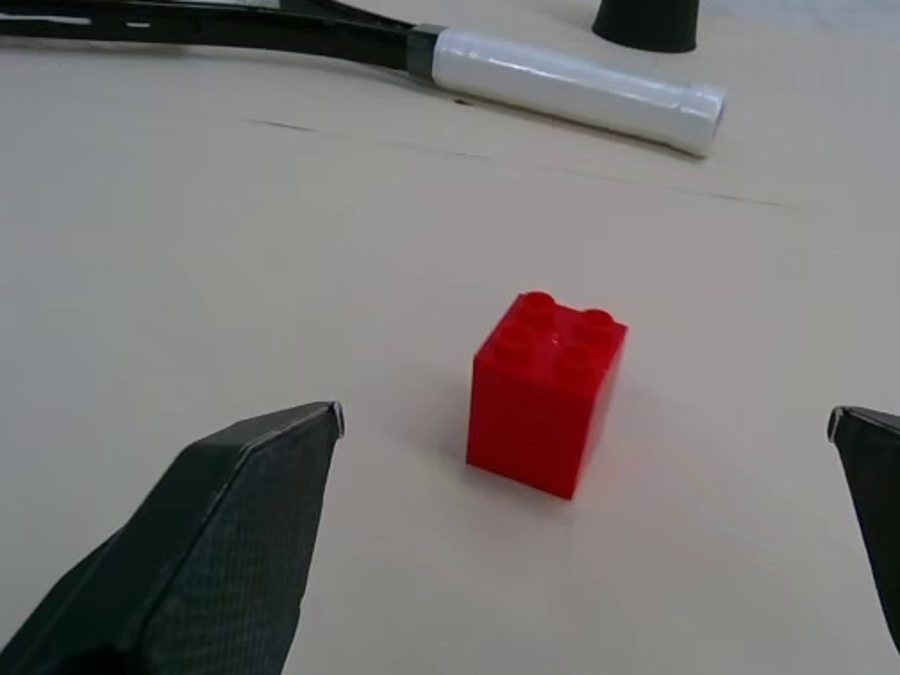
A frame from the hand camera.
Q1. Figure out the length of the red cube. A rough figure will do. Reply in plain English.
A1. Around 4 cm long.

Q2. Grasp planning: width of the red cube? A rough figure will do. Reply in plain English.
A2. Approximately 3 cm.

